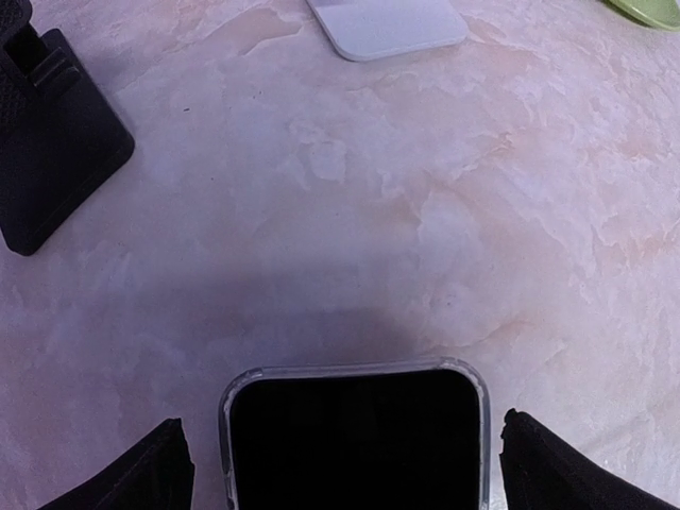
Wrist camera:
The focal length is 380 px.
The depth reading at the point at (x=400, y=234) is 13.0 cm.
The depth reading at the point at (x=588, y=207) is 13.9 cm.
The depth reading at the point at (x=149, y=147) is 13.2 cm.
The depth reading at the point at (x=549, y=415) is 11.9 cm.
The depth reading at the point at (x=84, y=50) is 14.2 cm.
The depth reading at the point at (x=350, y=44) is 14.2 cm.
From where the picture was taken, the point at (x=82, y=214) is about 12.4 cm away.
